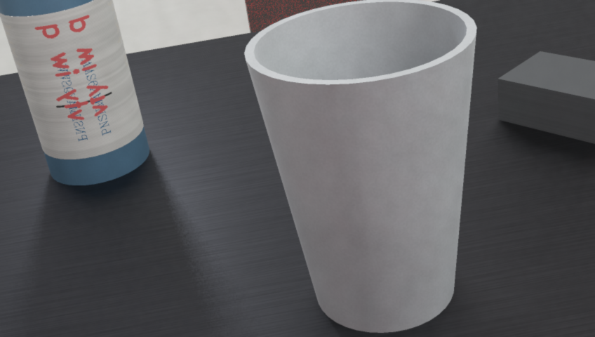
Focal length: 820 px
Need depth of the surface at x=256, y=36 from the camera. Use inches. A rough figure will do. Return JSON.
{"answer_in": 11}
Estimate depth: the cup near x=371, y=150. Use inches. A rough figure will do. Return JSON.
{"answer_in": 10}
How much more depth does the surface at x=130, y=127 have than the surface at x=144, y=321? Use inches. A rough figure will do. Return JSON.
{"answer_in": 4}
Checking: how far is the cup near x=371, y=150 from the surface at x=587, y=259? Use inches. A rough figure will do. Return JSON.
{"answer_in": 5}
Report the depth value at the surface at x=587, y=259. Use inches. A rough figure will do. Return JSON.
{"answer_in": 12}
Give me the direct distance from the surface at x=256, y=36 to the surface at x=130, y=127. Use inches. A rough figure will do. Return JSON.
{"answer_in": 6}
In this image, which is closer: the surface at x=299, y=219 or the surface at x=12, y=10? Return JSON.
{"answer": "surface at x=299, y=219"}
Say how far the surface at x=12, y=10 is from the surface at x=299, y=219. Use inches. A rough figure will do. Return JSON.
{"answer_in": 7}
